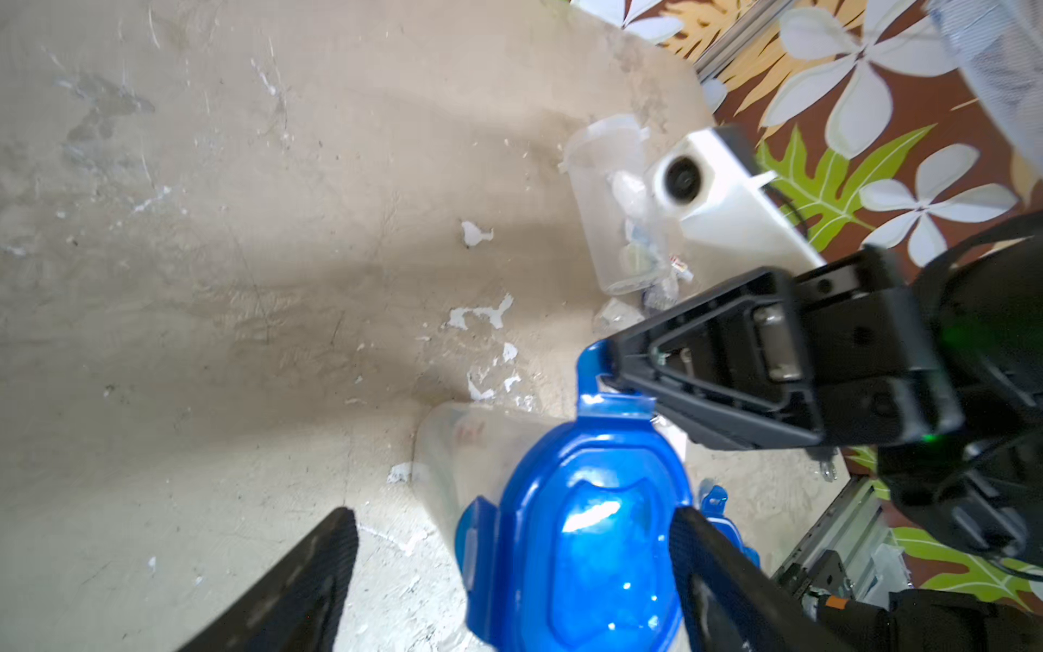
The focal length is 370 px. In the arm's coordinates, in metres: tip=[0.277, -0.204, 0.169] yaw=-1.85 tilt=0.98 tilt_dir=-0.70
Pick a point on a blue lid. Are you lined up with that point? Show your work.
Blue lid: pixel (587, 541)
Going straight down, the gripper lands at: (486, 523)
Offset right in the image ≈ 0.031 m
Offset up in the image ≈ -0.007 m
Image right, in the arm's axes = (cos(yaw), sin(yaw)) = (cos(-1.85), sin(-1.85)) = (-0.276, -0.961)
Image up, in the arm's axes = (-sin(yaw), cos(yaw)) = (0.961, -0.276)
Move = offset right · image right + offset up · image up = 0.031 · (-0.276, -0.961) + (-0.007) · (0.961, -0.276) = (-0.015, -0.028) m
Goal = tip + move = (0.277, -0.204) + (-0.015, -0.028) = (0.262, -0.232) m
Distance to move = √((-0.015)² + (-0.028)²) = 0.032 m
Lined up (within 0.02 m)? 0.032 ≥ 0.02, so no
